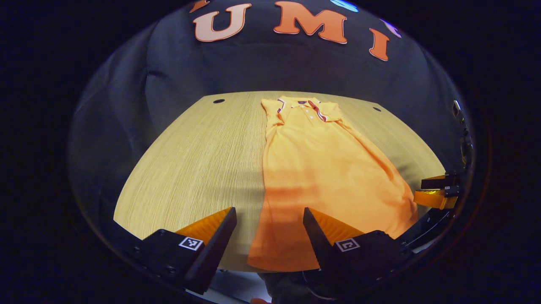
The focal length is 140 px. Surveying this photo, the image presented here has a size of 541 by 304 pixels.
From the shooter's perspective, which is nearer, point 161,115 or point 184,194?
point 184,194

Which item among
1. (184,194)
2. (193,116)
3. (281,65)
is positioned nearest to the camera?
(184,194)

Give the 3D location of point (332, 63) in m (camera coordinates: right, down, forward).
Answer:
(0.327, -0.540, 0.497)

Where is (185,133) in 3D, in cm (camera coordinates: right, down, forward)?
(-25.7, -7.1, 34.9)

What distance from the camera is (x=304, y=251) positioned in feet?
0.431

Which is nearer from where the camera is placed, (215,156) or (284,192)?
(284,192)

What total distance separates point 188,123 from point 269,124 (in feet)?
0.931

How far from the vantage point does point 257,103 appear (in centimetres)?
50.8

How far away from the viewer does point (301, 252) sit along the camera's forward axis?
0.131 metres

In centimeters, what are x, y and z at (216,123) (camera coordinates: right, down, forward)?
(-16.7, -10.7, 38.7)

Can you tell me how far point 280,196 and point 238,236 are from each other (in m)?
0.096

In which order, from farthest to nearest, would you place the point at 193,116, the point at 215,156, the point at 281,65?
the point at 281,65
the point at 193,116
the point at 215,156

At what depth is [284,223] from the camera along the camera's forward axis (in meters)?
0.169

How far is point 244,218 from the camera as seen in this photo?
17.7cm

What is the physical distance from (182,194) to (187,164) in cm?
8.5

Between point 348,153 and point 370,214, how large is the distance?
0.163 m

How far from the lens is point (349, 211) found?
6.87 inches

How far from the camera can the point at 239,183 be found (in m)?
0.226

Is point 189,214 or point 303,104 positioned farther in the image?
point 303,104

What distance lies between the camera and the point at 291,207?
0.190 metres

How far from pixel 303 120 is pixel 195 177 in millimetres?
341

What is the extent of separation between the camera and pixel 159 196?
187mm

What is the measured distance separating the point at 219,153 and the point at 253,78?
0.544 m
